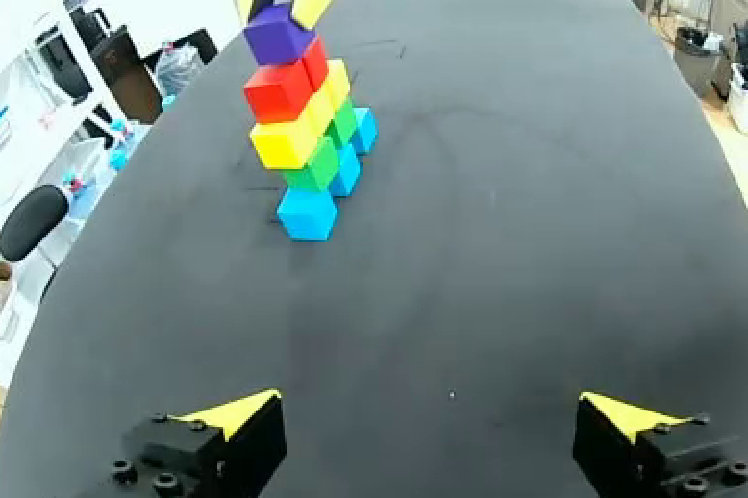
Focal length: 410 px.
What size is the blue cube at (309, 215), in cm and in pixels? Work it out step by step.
Actual size ~ 4.3 cm
Opposite edges: (277, 213), (335, 217)
Size in pixels = sqrt((335 - 277)**2 + (217 - 213)**2) = 58 px
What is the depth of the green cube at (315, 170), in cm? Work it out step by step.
Actual size ~ 3.8 cm
Opposite edges: (297, 187), (337, 151)
Size in pixels = sqrt((337 - 297)**2 + (187 - 151)**2) = 54 px
Distance from the camera = focal length * actual size / size in pixels = 410 * 3.8 / 54 = 28.9 cm
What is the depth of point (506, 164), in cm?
31.7
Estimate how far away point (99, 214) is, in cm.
36.0
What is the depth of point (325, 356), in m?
0.240
